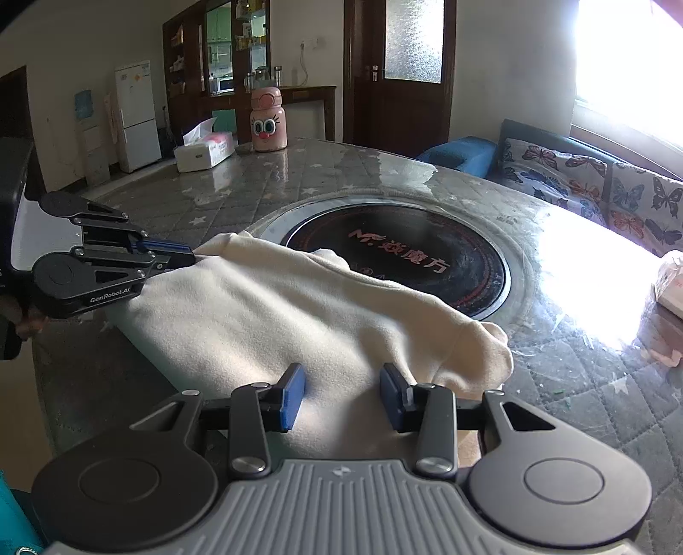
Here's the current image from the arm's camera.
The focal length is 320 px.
The surface at 323,43 sits deeper in the scene than the surface at 172,334, by 1742 millimeters.
Looking through the camera, the surface at 329,350 is about 162 millimeters away.
Comparing how far the surface at 494,138 and the surface at 203,298 are from the camera, the nearer is the surface at 203,298.
